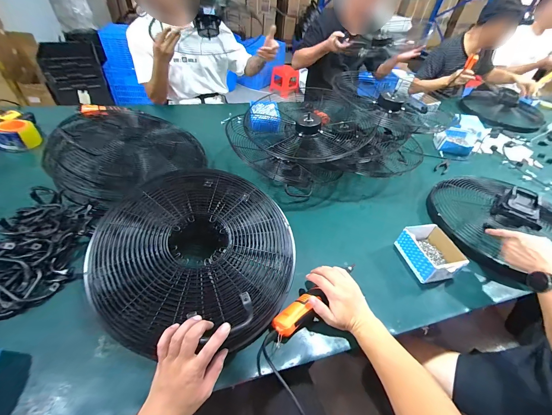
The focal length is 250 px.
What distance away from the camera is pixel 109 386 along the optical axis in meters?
0.430

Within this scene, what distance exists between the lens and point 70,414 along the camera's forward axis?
0.392 metres

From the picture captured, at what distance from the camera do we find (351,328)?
0.512 m

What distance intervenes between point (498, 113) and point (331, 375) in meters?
1.895

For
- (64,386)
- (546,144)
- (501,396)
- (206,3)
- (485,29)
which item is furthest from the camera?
(485,29)

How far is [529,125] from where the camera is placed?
1.554m

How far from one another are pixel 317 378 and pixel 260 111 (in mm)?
1287

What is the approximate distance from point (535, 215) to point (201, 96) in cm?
159.3

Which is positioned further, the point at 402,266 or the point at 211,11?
the point at 211,11

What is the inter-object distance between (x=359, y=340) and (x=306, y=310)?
11.6cm

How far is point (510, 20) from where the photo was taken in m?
1.503

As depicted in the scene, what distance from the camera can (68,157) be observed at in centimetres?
75.1

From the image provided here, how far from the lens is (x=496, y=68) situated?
1.786 m

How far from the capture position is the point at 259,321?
0.501 meters

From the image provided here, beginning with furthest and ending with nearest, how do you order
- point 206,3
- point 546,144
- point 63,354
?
point 546,144
point 206,3
point 63,354

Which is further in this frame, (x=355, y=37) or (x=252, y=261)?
(x=355, y=37)

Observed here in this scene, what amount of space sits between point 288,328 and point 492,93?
2.012 meters

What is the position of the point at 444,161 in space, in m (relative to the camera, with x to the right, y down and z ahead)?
(0.763, -0.206, 1.117)

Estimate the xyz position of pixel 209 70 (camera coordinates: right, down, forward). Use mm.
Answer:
(-378, -776, 1406)

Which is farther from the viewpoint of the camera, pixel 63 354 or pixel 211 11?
pixel 211 11

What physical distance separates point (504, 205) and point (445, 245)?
27.1 cm

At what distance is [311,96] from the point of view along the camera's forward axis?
185.8 cm

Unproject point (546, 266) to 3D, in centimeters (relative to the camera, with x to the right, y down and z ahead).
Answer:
(62.6, 13.6, 57.3)
